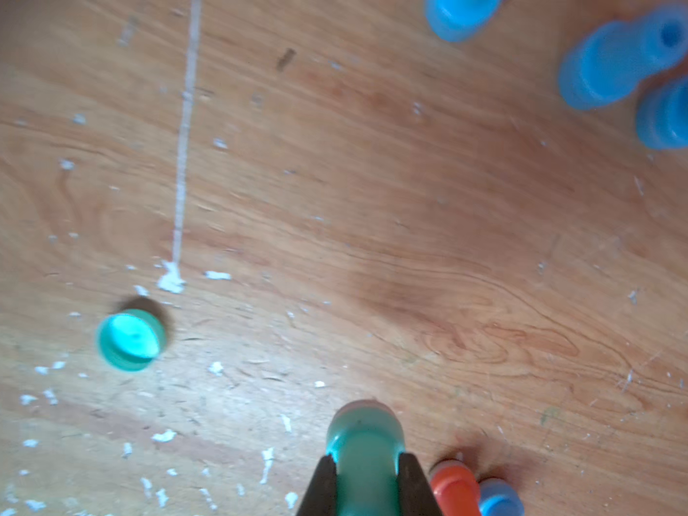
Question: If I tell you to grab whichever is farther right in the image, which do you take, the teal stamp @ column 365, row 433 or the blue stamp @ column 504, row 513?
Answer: the blue stamp

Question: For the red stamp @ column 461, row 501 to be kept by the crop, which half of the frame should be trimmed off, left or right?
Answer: left

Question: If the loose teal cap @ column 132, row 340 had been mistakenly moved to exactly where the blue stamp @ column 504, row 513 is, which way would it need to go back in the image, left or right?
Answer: left

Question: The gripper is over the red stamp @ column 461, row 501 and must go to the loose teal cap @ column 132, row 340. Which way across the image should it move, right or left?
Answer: left

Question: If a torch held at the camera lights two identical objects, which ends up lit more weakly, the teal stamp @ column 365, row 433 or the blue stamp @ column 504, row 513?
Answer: the blue stamp

